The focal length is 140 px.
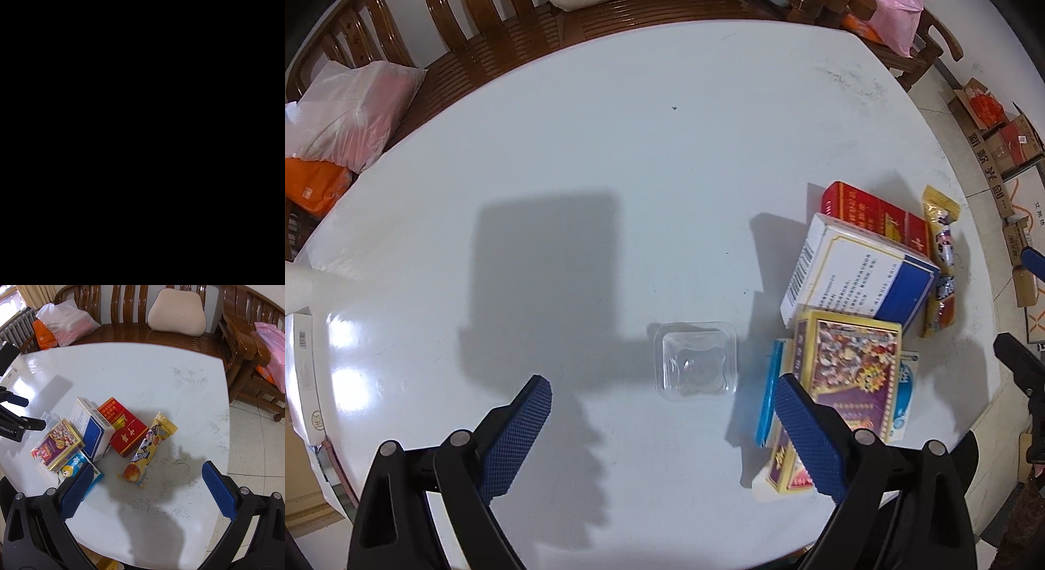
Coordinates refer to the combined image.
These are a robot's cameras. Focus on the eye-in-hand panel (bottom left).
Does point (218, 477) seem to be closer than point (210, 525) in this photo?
Yes

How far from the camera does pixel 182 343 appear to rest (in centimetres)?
71.5

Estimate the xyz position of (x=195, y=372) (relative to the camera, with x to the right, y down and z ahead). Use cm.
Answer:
(11.9, -12.4, 27.1)

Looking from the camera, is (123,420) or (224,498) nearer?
(224,498)

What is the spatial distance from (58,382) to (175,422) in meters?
0.310

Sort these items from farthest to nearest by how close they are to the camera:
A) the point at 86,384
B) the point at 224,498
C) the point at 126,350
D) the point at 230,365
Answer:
the point at 230,365 > the point at 126,350 > the point at 86,384 > the point at 224,498

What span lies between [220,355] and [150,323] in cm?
53.3

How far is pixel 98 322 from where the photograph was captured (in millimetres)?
978

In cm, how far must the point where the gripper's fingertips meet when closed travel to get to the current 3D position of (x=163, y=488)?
7.3

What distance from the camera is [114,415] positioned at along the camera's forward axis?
20.9 centimetres

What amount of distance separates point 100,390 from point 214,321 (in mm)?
1172

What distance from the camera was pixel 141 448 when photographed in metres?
0.169

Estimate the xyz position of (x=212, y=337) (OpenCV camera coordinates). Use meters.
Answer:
(0.538, -0.711, 0.776)

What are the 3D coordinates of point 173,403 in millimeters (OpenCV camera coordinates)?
(56, -44, 237)

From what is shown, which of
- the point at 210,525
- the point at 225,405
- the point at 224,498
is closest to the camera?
the point at 224,498

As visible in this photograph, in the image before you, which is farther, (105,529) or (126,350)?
(126,350)

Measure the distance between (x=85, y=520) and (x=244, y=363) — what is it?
87.0 cm

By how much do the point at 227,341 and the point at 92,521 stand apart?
0.951 m

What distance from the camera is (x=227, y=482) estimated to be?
0.073 m

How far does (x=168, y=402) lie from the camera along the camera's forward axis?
0.787 feet

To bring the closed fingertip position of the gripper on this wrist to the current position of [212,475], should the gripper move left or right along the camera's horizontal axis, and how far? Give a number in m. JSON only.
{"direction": "right", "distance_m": 0.046}

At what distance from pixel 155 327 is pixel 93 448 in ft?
3.142

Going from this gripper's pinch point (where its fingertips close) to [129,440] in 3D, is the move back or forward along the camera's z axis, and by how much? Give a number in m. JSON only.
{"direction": "forward", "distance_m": 0.058}

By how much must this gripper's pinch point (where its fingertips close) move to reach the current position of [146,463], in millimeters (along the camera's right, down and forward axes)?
(-1, 16, 57)

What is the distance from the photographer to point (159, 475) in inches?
7.27

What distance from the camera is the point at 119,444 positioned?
0.613ft

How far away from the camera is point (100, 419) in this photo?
0.589 ft
